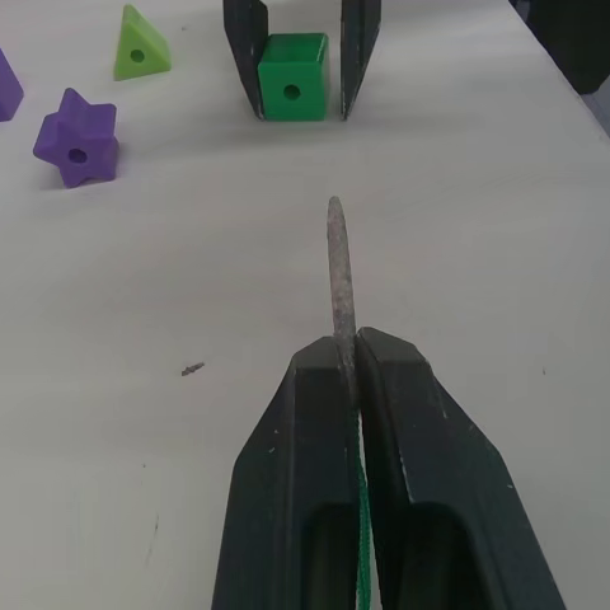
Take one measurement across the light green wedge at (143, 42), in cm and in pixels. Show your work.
Real span ≈ 2.8 cm
Opposite edges: (118, 42), (167, 42)
Apparent span = 167 − 118 = 49 px
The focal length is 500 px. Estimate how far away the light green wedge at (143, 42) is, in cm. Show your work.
Distance from the camera = focal length × real span / apparent span = 500 × 2.8 / 49 = 28.6 cm
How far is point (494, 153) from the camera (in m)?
0.209
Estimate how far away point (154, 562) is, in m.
0.118
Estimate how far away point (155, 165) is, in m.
0.226
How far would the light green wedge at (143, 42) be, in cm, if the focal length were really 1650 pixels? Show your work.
Distance from the camera = focal length × real span / apparent span = 1650 × 2.8 / 49 = 94.3 cm
